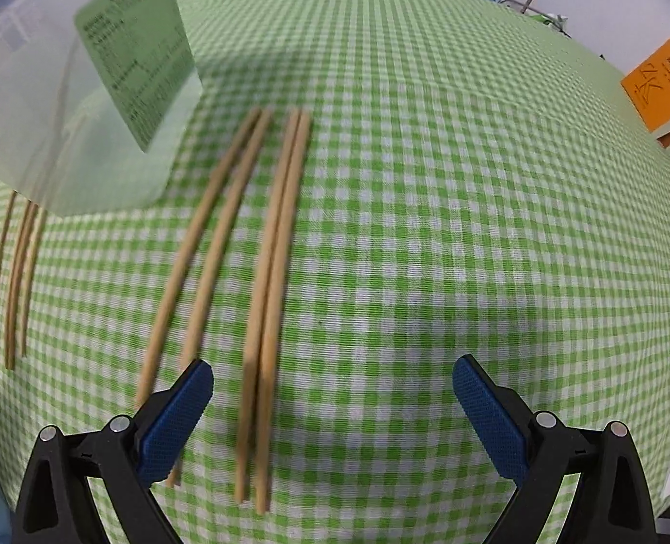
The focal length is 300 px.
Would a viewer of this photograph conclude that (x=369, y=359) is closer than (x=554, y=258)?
Yes

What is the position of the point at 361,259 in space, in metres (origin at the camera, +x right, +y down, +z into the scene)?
(0.018, -0.009, 0.204)

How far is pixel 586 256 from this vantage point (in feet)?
0.681

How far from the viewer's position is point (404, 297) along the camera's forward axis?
7.72 inches

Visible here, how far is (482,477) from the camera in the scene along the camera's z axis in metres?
0.159

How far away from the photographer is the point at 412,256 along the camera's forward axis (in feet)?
0.670

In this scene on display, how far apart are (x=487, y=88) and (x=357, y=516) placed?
42.8cm

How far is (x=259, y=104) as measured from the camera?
0.247 meters

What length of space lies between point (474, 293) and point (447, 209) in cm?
6.8

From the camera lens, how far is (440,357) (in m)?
0.185

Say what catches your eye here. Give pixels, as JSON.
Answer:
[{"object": "container", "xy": [68, 98]}]

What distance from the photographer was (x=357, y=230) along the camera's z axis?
210 mm

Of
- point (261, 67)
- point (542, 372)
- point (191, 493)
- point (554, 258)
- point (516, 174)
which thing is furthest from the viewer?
point (261, 67)

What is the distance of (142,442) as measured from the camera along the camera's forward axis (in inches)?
2.36

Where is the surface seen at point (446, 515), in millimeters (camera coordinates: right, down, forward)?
(81, 176, 151)

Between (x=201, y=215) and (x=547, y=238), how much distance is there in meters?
0.286

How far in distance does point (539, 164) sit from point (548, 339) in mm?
173

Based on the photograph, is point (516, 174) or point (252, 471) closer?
point (252, 471)
